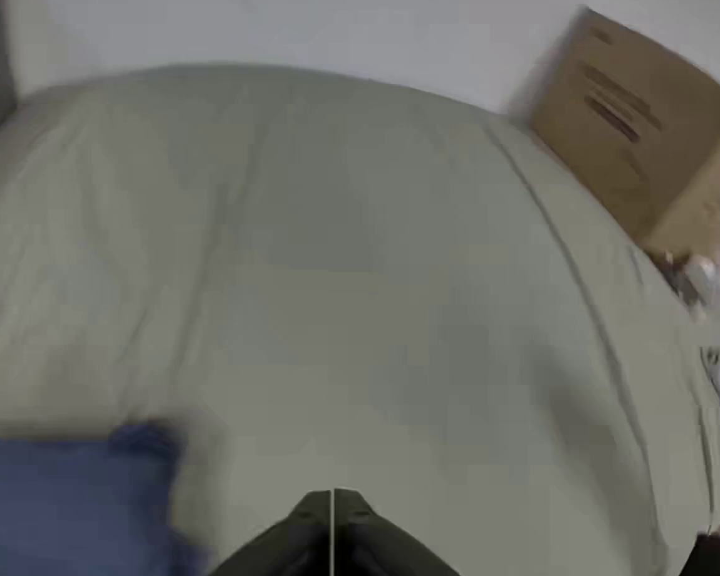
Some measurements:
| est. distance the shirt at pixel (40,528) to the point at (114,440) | 8.6 centimeters |
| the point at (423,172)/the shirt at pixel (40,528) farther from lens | the point at (423,172) |
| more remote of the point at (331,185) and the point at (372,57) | the point at (372,57) |
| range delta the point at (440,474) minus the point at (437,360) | -7.3 centimeters |
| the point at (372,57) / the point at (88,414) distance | 99.9 centimeters |
